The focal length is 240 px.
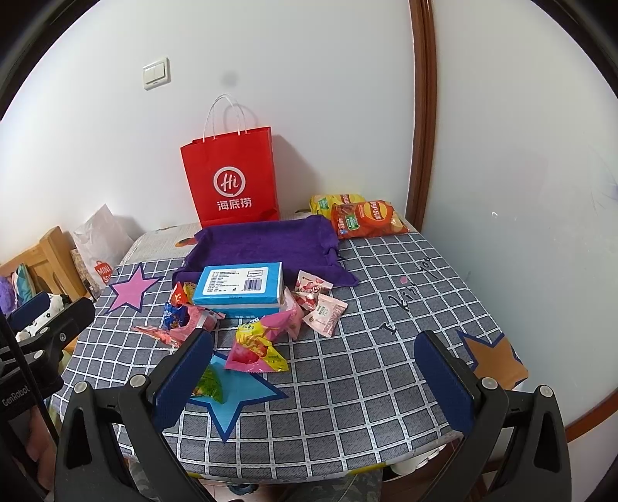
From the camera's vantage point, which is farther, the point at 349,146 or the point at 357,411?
the point at 349,146

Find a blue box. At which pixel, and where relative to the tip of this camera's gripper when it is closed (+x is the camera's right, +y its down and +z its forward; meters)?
(240,288), offset (-0.124, 0.006, 0.254)

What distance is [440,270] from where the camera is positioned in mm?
484

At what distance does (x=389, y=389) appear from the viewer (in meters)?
0.284

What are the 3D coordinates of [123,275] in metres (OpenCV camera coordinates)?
(-0.522, 0.034, 0.495)

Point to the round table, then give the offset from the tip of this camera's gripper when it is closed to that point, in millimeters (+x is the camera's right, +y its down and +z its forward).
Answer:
(386,379), offset (103, 129, 169)

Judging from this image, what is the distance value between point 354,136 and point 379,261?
398mm

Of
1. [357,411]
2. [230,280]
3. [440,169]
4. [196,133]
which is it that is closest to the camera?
[357,411]

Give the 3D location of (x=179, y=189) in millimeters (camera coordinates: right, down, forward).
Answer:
(-425, -232, 642)

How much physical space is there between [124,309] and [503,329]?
0.913 metres

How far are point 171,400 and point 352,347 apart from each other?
314 millimetres

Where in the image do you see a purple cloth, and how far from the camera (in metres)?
(263, 245), 0.579 metres

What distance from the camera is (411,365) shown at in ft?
1.011

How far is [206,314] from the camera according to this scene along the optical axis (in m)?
0.352

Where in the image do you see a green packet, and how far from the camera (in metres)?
(209, 384), 0.270 metres

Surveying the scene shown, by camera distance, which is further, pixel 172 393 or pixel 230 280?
pixel 230 280

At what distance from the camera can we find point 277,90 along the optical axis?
1.712 ft

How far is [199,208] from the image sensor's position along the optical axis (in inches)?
23.00

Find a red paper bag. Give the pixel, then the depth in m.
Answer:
[232,180], 0.546 m

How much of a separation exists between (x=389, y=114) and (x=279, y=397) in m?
0.770

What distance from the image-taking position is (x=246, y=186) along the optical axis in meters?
0.564

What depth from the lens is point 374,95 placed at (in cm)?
56.2
